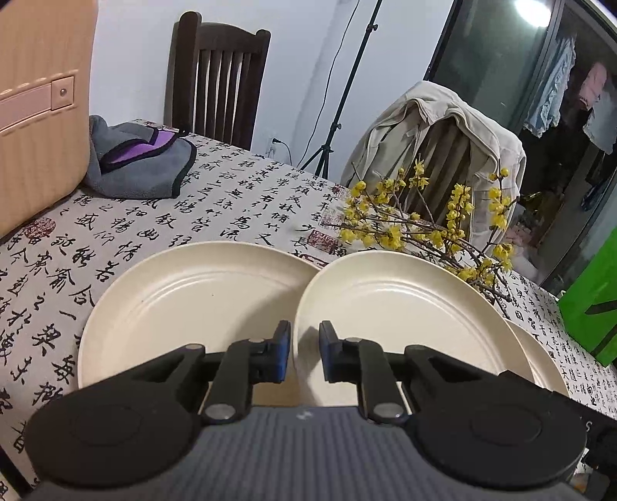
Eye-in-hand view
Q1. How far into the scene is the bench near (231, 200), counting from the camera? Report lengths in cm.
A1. 32.9

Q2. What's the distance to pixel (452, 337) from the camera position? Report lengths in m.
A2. 0.208

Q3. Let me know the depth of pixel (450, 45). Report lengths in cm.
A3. 118.6

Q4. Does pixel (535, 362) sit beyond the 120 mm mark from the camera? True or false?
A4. true

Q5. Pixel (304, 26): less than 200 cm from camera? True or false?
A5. true

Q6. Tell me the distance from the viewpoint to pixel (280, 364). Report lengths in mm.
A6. 99

